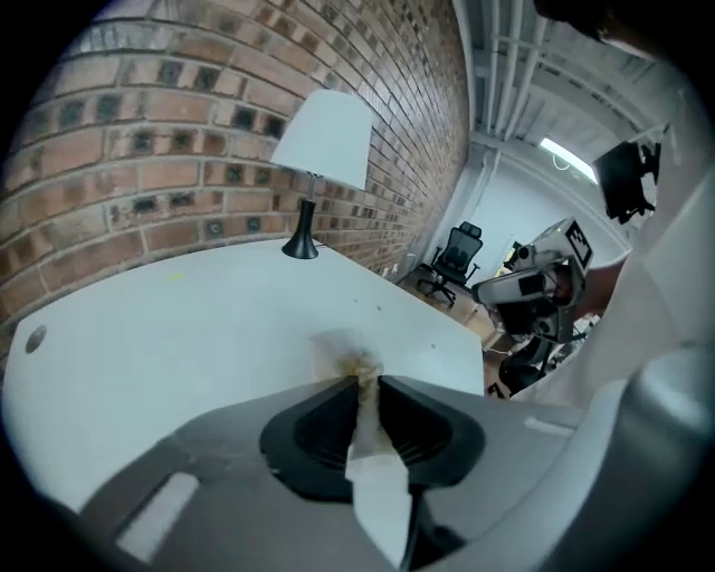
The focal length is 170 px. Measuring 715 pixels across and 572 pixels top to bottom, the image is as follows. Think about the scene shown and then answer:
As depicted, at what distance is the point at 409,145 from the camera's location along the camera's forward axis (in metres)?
0.737

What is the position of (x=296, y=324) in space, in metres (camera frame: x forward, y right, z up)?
(0.235, -0.096, -0.047)

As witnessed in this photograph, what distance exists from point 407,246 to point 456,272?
1077 mm

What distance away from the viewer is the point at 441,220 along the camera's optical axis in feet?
9.481

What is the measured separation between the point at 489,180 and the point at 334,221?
10.156ft

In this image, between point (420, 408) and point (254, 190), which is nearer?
point (420, 408)

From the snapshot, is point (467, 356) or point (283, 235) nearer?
point (467, 356)

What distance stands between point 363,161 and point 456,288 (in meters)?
3.261

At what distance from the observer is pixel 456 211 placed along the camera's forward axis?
106.25 inches

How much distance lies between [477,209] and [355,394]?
3407mm

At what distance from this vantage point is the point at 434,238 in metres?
3.023

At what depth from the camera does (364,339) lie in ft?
0.835

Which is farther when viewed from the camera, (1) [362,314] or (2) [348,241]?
(2) [348,241]

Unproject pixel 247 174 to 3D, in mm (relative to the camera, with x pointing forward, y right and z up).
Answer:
(292, -259, 265)

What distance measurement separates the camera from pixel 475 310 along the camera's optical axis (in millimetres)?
2503

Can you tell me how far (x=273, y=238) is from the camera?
44.7 cm

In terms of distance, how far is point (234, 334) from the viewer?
182 millimetres

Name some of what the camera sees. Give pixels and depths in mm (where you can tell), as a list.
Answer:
- tissue (377, 475)
- lamp (325, 140): 233 mm
